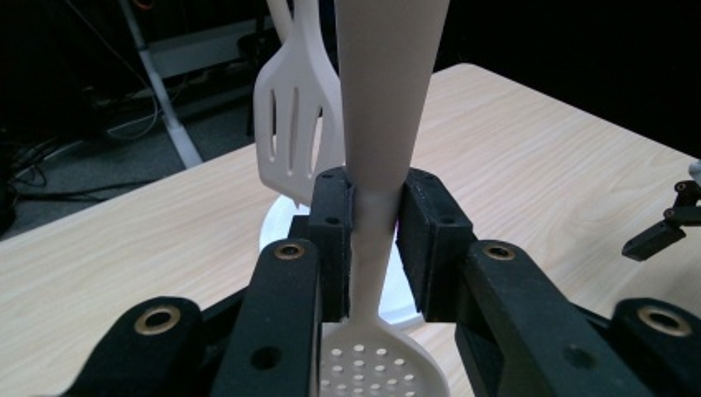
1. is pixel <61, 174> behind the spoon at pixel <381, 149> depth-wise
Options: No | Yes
Yes
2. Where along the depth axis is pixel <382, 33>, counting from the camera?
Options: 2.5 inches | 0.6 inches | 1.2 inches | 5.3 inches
2.5 inches
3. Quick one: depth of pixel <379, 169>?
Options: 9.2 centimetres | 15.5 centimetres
9.2 centimetres
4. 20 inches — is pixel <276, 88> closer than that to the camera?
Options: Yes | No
Yes
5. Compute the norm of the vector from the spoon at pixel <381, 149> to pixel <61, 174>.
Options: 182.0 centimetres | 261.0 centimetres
182.0 centimetres
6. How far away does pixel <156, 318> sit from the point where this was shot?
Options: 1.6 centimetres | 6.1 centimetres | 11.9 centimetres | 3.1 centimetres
6.1 centimetres
